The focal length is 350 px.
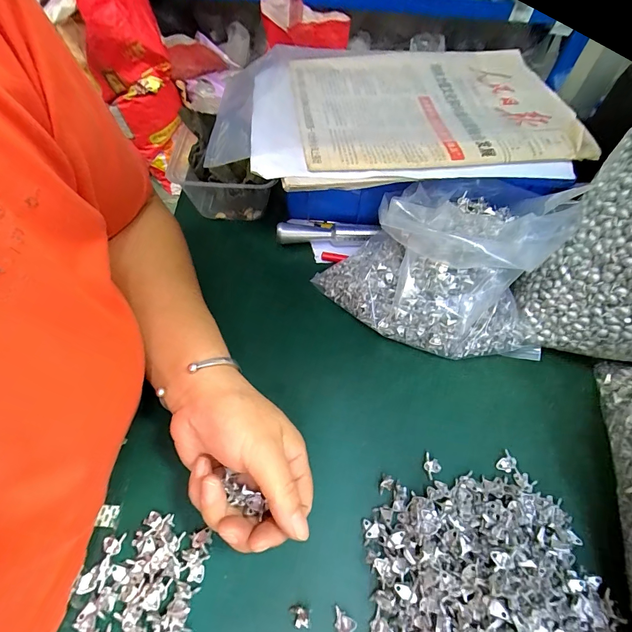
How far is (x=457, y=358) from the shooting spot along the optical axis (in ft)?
1.047

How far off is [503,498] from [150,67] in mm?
1619

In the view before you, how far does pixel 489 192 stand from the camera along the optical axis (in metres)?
0.336

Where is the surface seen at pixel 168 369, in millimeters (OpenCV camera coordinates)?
(-98, 36, 237)

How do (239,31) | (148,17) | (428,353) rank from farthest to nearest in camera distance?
(239,31) → (148,17) → (428,353)

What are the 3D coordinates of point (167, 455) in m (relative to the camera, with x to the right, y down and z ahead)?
(-0.109, 0.103, 0.261)

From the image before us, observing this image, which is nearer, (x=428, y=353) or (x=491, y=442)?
(x=491, y=442)

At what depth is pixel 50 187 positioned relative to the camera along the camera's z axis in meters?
0.165

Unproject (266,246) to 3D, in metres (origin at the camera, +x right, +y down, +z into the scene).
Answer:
(-0.053, -0.074, 0.380)

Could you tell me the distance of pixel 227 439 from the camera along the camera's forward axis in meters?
0.205

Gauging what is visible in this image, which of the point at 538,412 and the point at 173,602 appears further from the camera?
the point at 538,412

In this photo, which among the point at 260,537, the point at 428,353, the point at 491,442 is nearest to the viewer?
the point at 260,537

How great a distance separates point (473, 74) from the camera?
1.319 feet

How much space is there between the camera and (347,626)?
0.212 meters

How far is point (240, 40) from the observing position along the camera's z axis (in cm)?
183.8

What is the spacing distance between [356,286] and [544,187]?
20.5cm

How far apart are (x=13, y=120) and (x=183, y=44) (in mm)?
2036

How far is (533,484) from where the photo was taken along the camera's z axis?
0.261m

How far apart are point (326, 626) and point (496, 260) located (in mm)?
274

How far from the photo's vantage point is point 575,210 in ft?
0.931

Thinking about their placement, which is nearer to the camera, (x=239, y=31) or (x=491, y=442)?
(x=491, y=442)

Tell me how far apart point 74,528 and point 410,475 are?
0.697 feet

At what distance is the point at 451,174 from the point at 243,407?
0.266 meters
